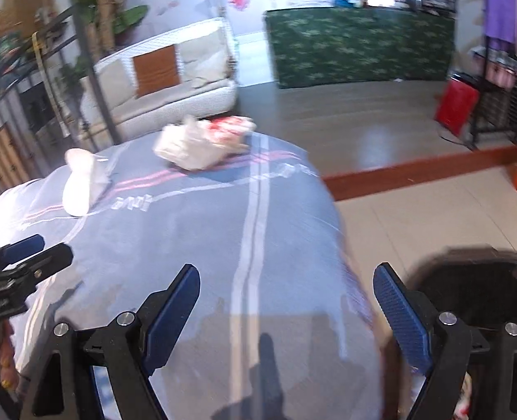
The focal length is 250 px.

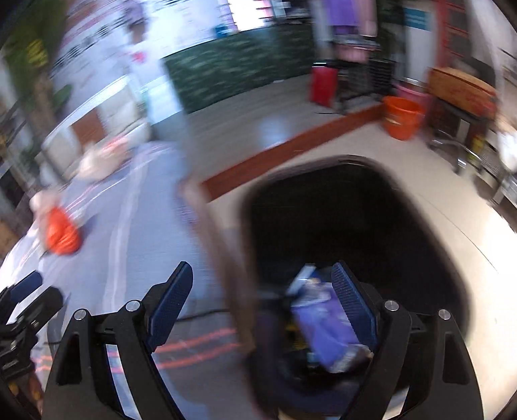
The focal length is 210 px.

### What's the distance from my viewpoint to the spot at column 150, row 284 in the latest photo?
145 mm

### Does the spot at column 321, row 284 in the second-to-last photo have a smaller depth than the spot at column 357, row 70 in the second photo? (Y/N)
Y

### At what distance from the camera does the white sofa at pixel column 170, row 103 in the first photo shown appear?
1287 mm

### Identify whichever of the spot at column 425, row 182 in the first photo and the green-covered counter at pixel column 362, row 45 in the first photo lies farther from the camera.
the green-covered counter at pixel column 362, row 45 in the first photo

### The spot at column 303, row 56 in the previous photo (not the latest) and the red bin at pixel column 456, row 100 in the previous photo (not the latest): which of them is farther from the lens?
the spot at column 303, row 56 in the previous photo (not the latest)

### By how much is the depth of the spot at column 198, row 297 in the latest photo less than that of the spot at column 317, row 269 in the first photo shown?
50 mm

